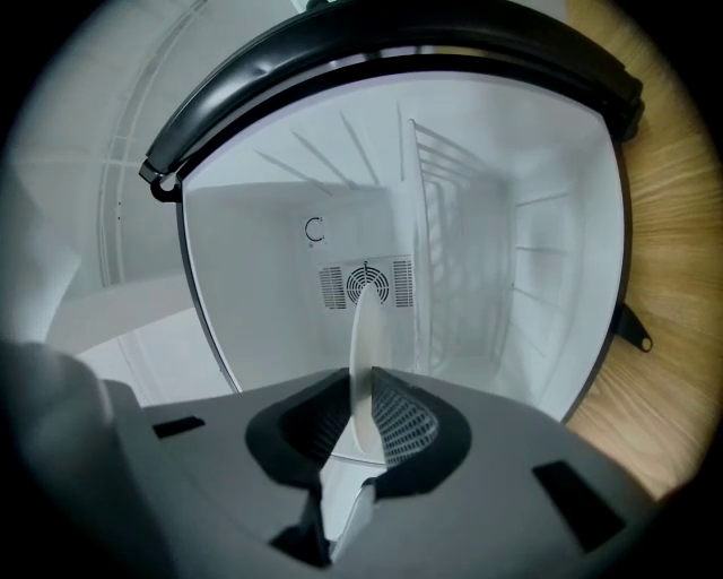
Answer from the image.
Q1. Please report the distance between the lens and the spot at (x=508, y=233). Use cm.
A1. 21.5 cm

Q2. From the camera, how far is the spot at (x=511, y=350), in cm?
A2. 23.1 cm

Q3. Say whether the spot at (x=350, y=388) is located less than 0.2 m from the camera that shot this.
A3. Yep

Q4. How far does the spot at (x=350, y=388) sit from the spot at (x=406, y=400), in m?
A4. 0.042 m

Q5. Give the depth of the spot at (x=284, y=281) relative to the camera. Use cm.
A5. 28.6 cm

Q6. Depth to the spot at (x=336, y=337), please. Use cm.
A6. 36.7 cm

